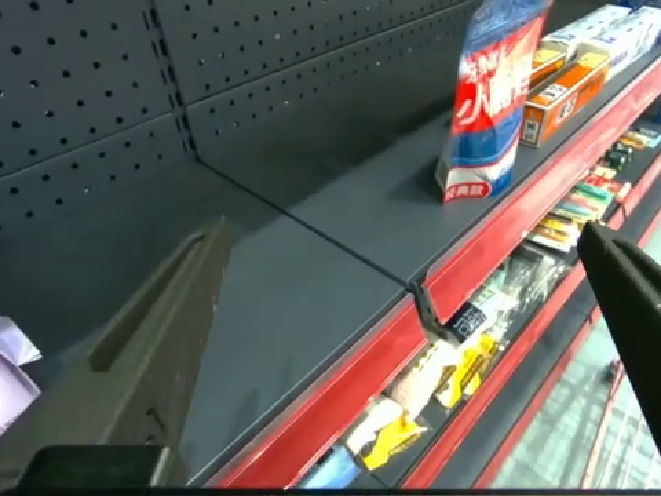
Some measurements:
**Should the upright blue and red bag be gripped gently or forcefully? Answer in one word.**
Gently

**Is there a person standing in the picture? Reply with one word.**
No

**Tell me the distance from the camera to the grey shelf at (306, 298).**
343 millimetres

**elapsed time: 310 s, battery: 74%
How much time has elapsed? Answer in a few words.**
310 s

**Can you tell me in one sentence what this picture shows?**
A gripper's dark jaws reach toward a store's dark grey shelving with red front edges, which holds a blue and red bag, orange boxes and other packaged goods.

